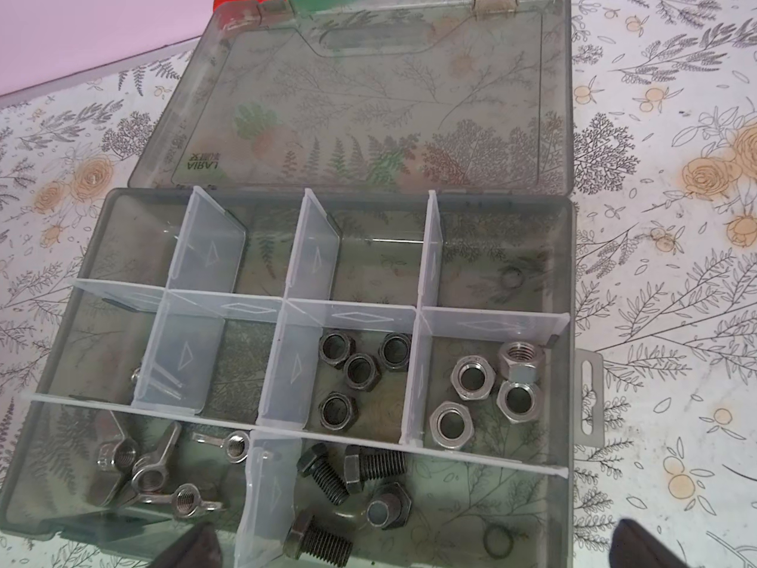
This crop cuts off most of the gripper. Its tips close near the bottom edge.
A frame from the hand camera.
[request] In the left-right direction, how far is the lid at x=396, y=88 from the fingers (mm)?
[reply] Left: 18 millimeters
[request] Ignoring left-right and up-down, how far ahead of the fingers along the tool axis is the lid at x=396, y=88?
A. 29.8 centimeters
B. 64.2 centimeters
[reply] A.
